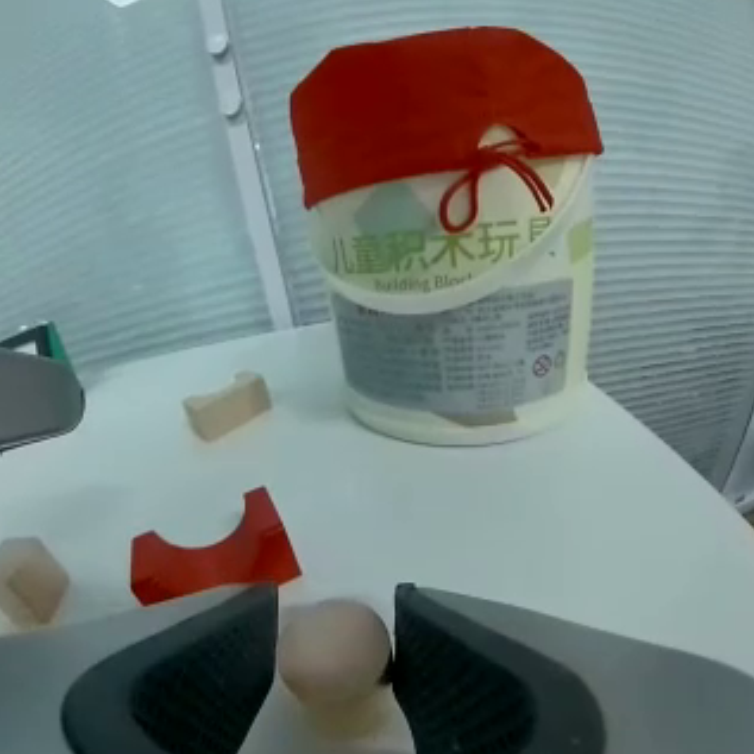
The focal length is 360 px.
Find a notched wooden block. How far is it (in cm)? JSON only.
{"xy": [227, 410], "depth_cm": 25.6}
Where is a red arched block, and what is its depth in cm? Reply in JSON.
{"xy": [212, 557], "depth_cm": 14.1}
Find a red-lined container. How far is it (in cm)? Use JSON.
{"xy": [443, 272], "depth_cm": 14.7}
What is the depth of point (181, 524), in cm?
18.1
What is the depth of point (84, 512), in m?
0.203
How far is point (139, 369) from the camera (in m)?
0.466
